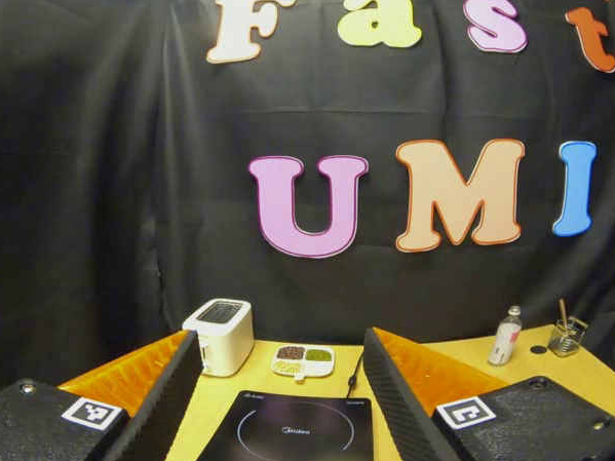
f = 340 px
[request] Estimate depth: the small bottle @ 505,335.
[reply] 0.684 m
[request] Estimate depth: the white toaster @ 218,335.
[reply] 0.657 m
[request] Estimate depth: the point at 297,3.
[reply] 0.764 m
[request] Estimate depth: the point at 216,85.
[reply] 0.851 m
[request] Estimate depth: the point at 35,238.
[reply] 0.492 m
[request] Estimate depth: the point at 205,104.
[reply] 0.865 m
